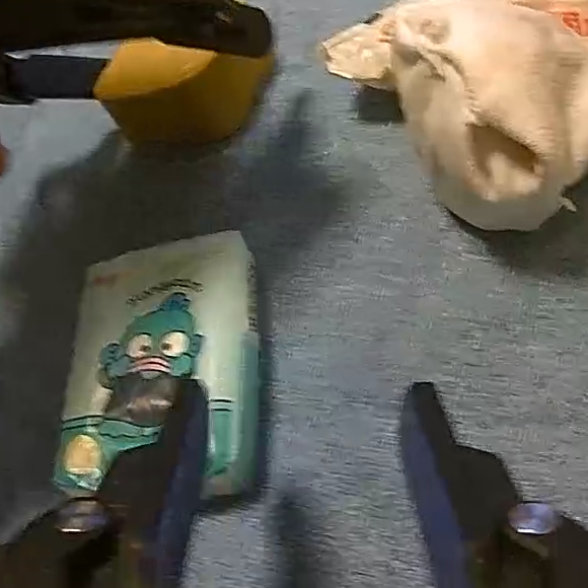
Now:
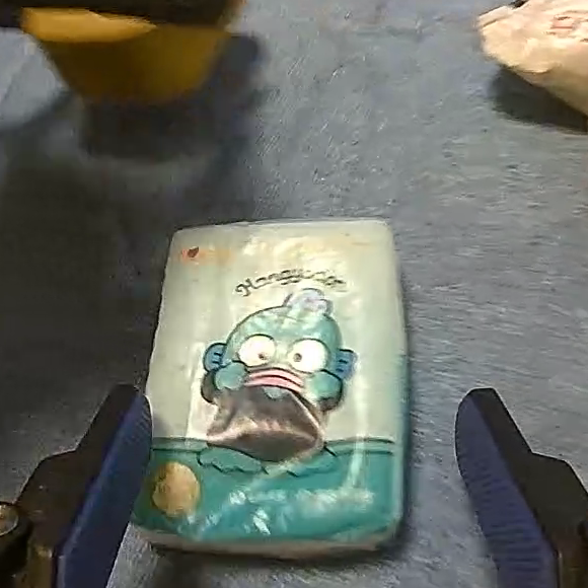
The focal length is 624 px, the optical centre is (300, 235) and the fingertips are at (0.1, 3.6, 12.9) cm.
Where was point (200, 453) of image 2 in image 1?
[98, 425]
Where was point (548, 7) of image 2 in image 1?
[385, 17]
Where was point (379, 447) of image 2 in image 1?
[221, 406]
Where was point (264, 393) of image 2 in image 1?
[143, 376]
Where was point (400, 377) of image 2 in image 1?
[245, 351]
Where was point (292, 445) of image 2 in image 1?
[162, 412]
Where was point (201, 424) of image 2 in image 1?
[100, 405]
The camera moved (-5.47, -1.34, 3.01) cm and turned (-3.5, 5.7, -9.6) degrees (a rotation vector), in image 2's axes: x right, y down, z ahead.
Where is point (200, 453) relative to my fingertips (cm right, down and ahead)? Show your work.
Same point in image 1: (98, 425)
Lens distortion: too large to triangulate
Depth ~ 11.8 cm
Right of the camera ~ -2.0 cm
Down from the camera ~ 4.4 cm
Offset = (right, down, depth) - fingertips = (-2.0, 4.4, 11.8) - (0.1, 3.6, 12.9) = (-2.1, 0.8, -1.1) cm
Between the fingers? maybe
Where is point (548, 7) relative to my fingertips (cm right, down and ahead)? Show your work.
Same point in image 1: (385, 17)
Lens distortion: too large to triangulate
Depth ~ 17.5 cm
Right of the camera ~ 7.8 cm
Down from the camera ~ -7.1 cm
Offset = (right, down, depth) - fingertips = (7.8, -7.1, 17.5) - (0.1, 3.6, 12.9) = (7.7, -10.7, 4.6) cm
Between the fingers? no
